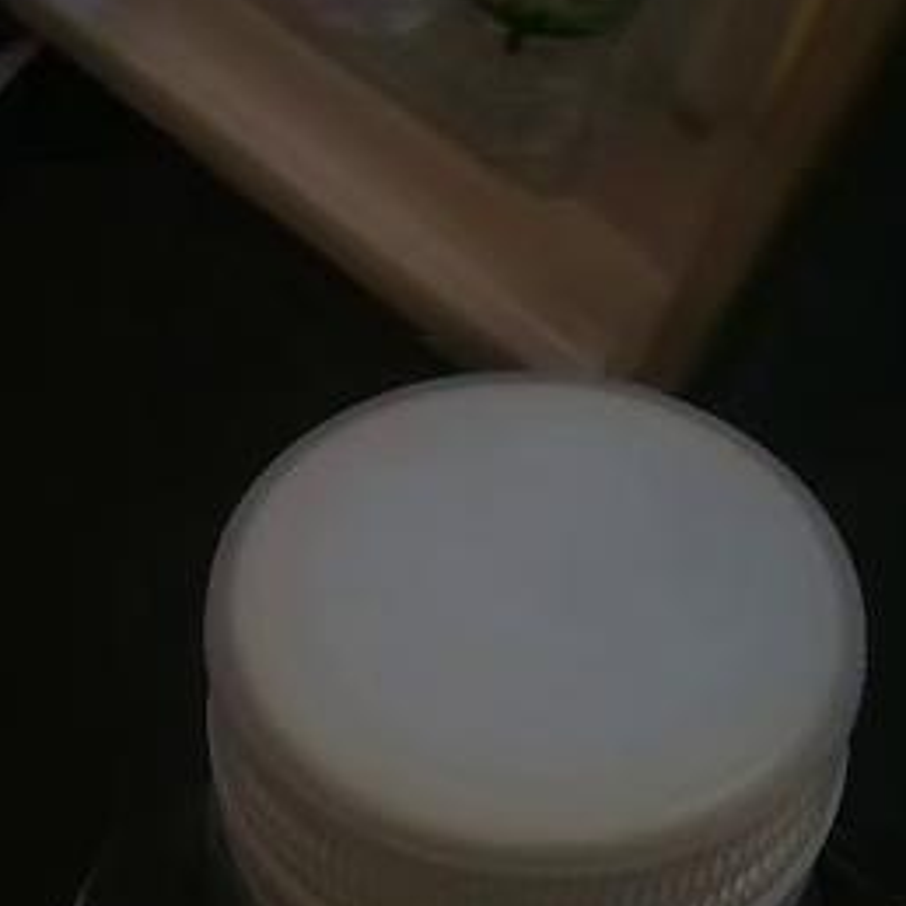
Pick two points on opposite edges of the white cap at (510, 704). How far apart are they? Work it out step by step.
Real size ≈ 3.4 cm
Edge pixels: (211, 704), (855, 704)
Apparent size = 855 − 211 = 644 px
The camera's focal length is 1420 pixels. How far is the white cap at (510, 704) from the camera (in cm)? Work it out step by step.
Distance = focal length × real size / apparent size = 1420 × 3.4 / 644 = 7.5 cm
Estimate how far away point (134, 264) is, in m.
0.464
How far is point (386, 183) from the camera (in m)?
0.422
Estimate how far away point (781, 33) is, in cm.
27.5
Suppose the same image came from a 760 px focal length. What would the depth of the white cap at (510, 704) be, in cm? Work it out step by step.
Distance = focal length × real size / apparent size = 760 × 3.4 / 644 = 4.0 cm
